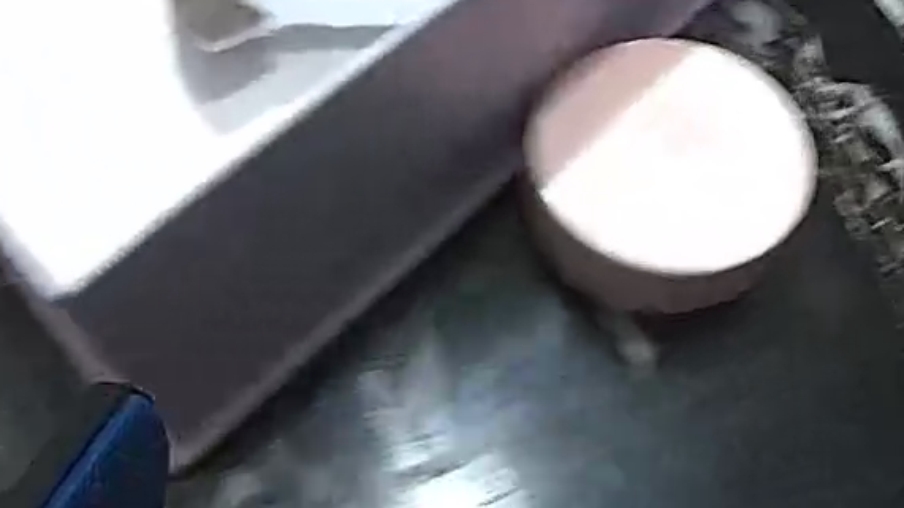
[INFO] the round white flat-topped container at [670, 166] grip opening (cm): 5.1
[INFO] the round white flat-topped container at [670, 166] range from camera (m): 0.165
